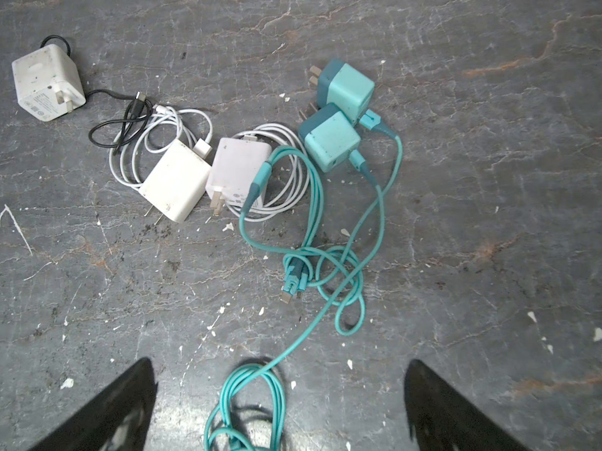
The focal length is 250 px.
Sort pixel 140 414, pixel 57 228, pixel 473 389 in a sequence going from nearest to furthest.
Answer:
pixel 140 414, pixel 473 389, pixel 57 228

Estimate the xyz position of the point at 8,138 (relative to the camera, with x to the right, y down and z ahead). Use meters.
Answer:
(-0.345, -0.097, 0.270)

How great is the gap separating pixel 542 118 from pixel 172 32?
15.85 inches

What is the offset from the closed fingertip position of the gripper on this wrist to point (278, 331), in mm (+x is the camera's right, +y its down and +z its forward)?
(-12, 38, 129)

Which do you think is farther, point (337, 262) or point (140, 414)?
point (337, 262)

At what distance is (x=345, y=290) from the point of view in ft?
0.751

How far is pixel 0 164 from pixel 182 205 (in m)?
0.247

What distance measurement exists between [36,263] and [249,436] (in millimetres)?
264

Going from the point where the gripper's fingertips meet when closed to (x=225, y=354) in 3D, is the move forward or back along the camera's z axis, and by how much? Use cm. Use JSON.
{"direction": "forward", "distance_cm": 12.5}

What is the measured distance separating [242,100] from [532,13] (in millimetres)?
312

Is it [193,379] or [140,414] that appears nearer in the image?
[140,414]

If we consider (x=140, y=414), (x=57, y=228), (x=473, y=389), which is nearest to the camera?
(x=140, y=414)

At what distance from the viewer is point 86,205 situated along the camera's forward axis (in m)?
0.250

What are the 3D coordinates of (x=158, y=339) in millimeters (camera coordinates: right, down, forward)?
(-131, 98, 222)

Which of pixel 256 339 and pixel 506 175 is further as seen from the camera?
pixel 506 175

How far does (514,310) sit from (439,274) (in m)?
0.062

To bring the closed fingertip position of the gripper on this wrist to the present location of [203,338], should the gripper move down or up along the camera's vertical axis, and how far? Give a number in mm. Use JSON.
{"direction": "down", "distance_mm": 45}

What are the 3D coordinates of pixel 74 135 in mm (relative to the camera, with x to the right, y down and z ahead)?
(-259, -96, 268)

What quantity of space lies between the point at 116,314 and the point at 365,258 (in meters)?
0.235

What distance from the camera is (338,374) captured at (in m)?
0.215

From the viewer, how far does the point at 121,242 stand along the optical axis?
241mm

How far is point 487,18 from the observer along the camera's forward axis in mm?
282

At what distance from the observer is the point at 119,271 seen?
235 millimetres

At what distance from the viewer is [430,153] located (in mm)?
253

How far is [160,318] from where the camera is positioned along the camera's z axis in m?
0.226

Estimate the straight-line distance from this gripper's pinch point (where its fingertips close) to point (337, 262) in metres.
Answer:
0.130

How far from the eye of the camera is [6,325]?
0.226 metres
